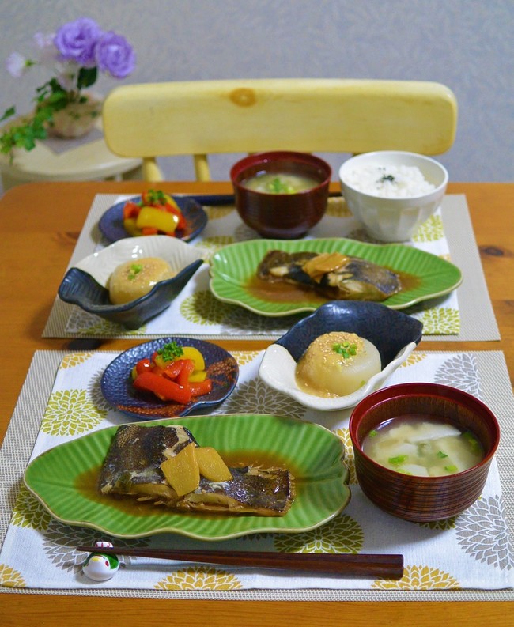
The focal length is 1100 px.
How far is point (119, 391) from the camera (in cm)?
92.9
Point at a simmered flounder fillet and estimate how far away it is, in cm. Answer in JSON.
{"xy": [209, 496], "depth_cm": 79.6}
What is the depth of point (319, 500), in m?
0.797
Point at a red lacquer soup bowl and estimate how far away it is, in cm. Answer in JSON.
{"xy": [421, 487], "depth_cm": 75.8}
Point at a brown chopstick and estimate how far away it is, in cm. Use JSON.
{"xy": [276, 560], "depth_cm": 76.8}
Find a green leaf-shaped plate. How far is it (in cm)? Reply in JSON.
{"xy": [228, 437], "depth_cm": 85.8}
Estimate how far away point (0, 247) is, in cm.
118.8
